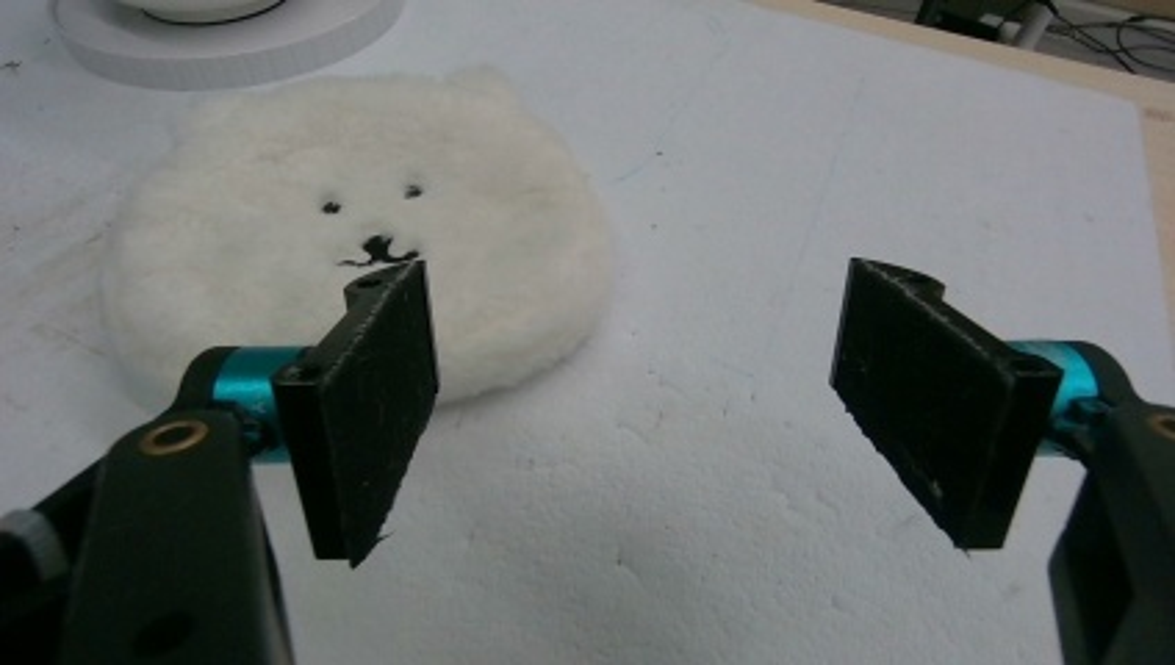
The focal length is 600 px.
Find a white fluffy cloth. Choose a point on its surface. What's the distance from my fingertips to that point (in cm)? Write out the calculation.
Where the fingertips would meet: at (634, 367), depth ≈ 11.2 cm
White fluffy cloth: at (320, 164), depth ≈ 19.6 cm
Ahead = object depth − fingertip depth = 19.6 − 11.2 = 8.4 cm
Right of the fingertips ≈ -9.6 cm
Down from the fingertips ≈ -6.1 cm
Total distance = √(ahead² + right² + down²) = √(8.4² + (-9.6)² + (-6.1)²) = 14.1 cm
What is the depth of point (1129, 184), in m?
0.246
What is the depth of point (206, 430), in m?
0.070
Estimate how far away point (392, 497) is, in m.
0.090
